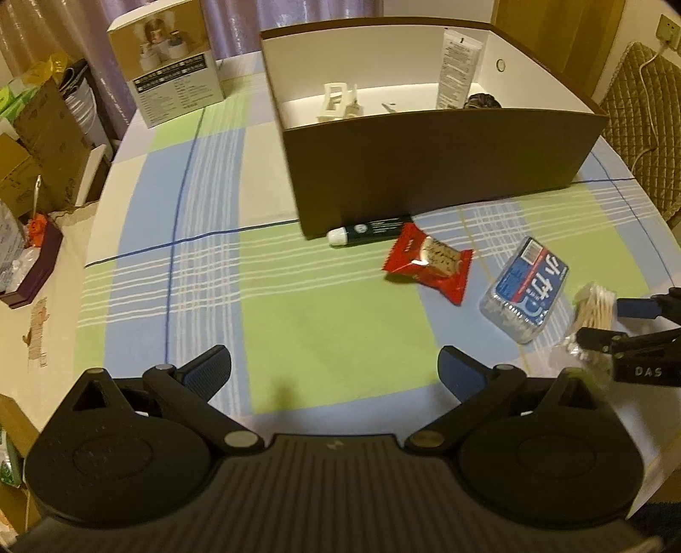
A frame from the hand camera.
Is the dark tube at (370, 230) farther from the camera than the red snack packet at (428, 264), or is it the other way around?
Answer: The dark tube.
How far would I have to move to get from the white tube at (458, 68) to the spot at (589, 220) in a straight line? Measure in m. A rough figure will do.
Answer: 0.23 m.
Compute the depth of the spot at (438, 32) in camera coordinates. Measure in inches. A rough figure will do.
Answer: 13 in.
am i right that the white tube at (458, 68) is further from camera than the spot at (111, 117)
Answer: No.
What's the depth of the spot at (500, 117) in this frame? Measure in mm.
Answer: 201 mm.
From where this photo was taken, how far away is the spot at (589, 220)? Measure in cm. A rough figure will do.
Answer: 29 cm.
